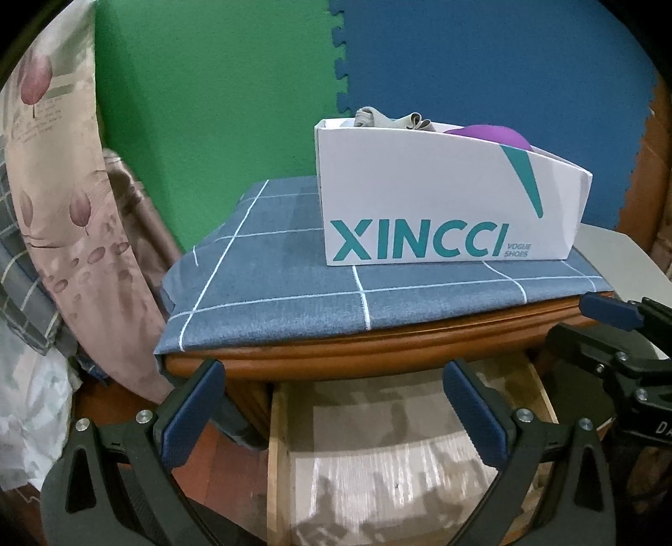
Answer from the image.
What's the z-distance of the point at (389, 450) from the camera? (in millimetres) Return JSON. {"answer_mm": 282}
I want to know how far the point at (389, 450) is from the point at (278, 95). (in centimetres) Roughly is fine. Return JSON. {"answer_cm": 63}
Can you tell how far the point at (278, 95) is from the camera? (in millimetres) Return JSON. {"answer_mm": 401}
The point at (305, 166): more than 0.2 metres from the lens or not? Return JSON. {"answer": true}
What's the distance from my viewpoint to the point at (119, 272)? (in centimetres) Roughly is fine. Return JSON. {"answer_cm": 42}
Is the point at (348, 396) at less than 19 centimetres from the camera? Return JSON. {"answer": false}
